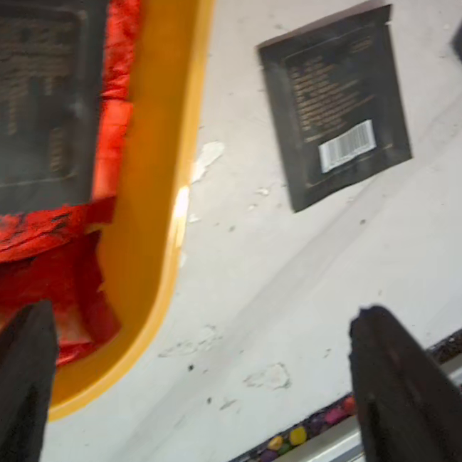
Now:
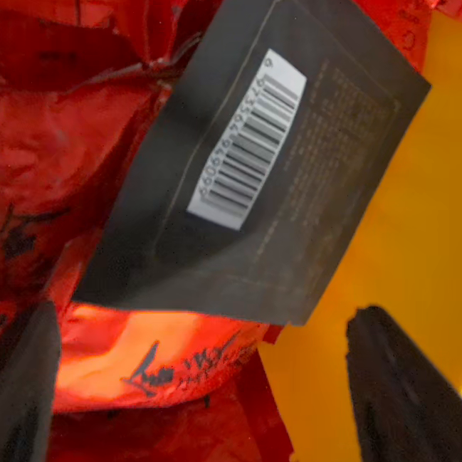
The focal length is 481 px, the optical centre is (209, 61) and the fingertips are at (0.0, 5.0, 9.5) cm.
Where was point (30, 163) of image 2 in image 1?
out of view
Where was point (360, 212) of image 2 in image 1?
[96, 104]
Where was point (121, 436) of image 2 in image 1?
out of view
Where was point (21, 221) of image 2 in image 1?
out of view
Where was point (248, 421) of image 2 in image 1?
[67, 266]
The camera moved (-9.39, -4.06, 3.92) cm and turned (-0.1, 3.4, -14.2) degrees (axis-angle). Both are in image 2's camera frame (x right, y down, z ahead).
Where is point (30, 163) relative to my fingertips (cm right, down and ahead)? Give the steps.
Same point in image 1: out of view, so can't triangulate
Estimated depth ≈ 8.5 cm
Right of the camera = (x - centre x) × depth / focal length = (30 - 209) × 8.5 / 481 = -3.2 cm
Down from the camera = (y - centre y) × depth / focal length = (163 - 61) × 8.5 / 481 = 1.8 cm
Offset = (right, down, depth) - fingertips = (-3.2, 1.8, 8.5) - (0.0, 5.0, 9.5) = (-3.2, -3.2, -1.0) cm
Would closing now pinch that exact spot? no
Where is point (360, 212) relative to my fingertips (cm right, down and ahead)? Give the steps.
Same point in image 1: (96, 104)
Lens distortion: small
Without the rotation = (96, 104) rotated by (0.1, -3.4, 14.2) degrees = (59, 71)
Disparity in x = 59 - 360 = -301 px
Pixels from centre = 59 - 209 = -150 px
Depth = (focal length × move right - pixels from centre × move ahead) / disparity = (481 × (-9.39) - (-150) × 3.92) / (-301) = (-4516.59 - (-588)) / (-301) = -3928.59 / (-301) = 13.1 cm
Right of the camera ≈ 4.1 cm
Down from the camera ≈ 3.8 cm
Offset = (right, down, depth) - fingertips = (4.1, 3.8, 13.1) - (0.0, 5.0, 9.5) = (4.1, -1.2, 3.6) cm
Would closing now pinch that exact spot? no
